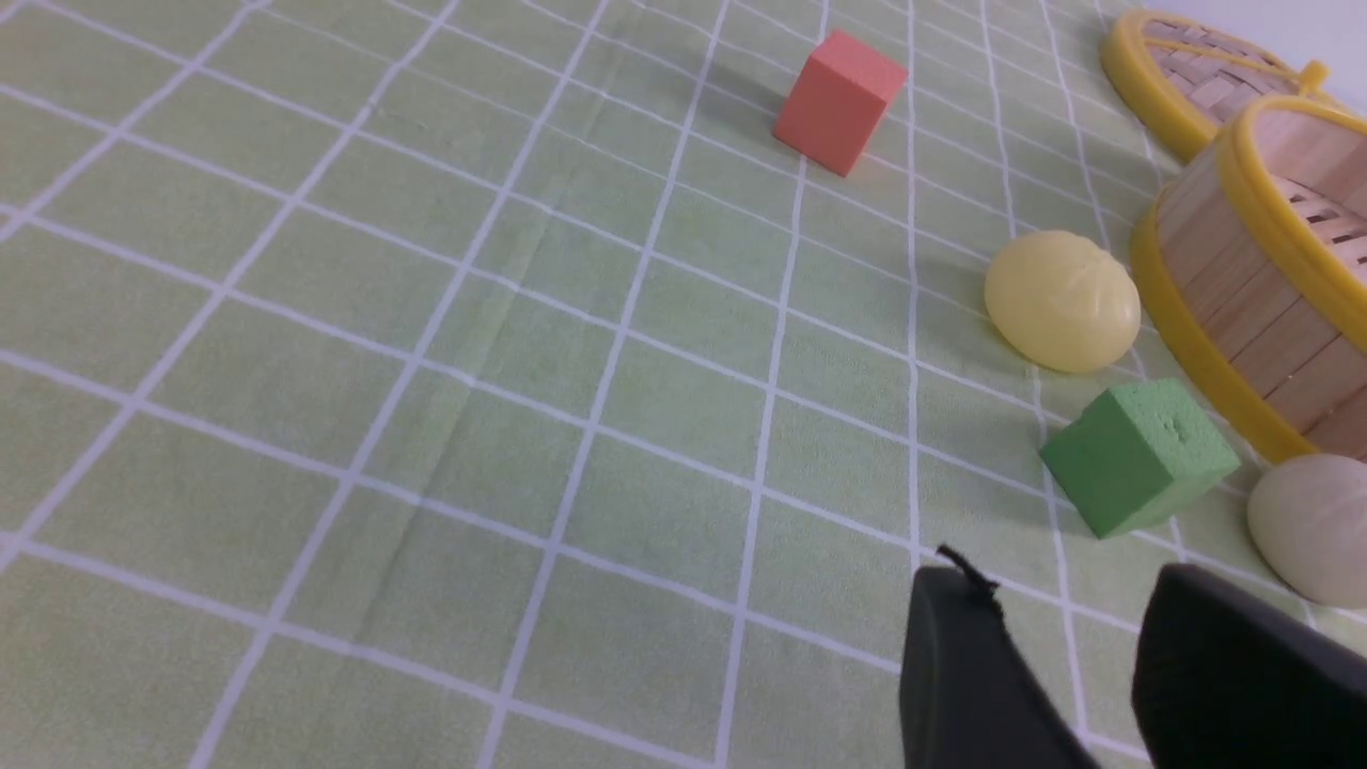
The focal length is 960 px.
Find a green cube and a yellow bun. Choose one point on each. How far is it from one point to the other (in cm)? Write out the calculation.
Green cube: at (1137, 456), depth ≈ 28.4 cm
Yellow bun: at (1062, 301), depth ≈ 32.9 cm
Difference across the image ≈ 5.0 cm
Depth difference = 32.9 − 28.4 = 4.5 cm
Straight-line distance = √(difference across the image² + depth difference²) = √(5.0² + 4.5²) = 6.7 cm
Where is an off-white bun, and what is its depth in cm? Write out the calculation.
Position in the image: (1307, 529)
Opposite edges: (1306, 455), (1306, 597)
Span in pixels = 597 − 455 = 142 px
Physical span ≈ 4.6 cm
Distance = focal length × physical span ÷ span in pixels = 960 × 4.6 ÷ 142 = 31.1 cm
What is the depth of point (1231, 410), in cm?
37.2
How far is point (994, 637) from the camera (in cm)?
9.7
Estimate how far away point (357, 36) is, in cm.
32.3
